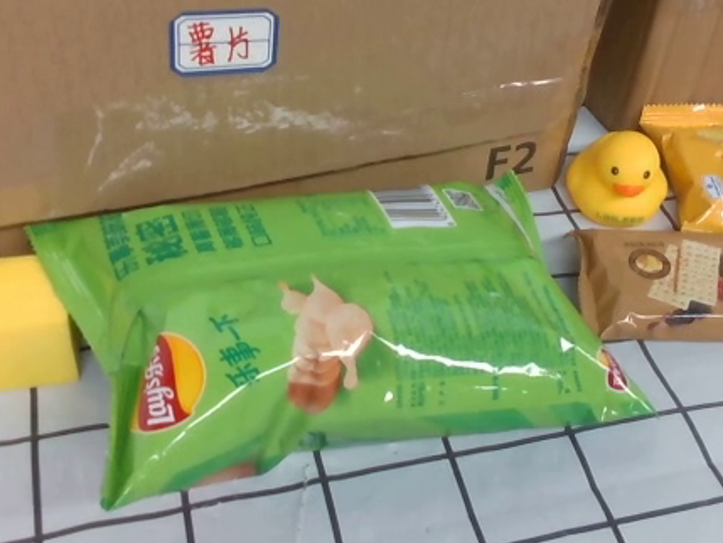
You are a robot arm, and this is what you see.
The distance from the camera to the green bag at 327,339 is 34.3 centimeters.
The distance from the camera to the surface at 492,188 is 46.4 centimeters.
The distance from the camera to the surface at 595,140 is 48.1 centimeters.
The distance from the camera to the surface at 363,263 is 37.4 centimeters.
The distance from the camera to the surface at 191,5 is 35.3 centimeters.
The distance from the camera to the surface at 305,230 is 38.6 centimeters.
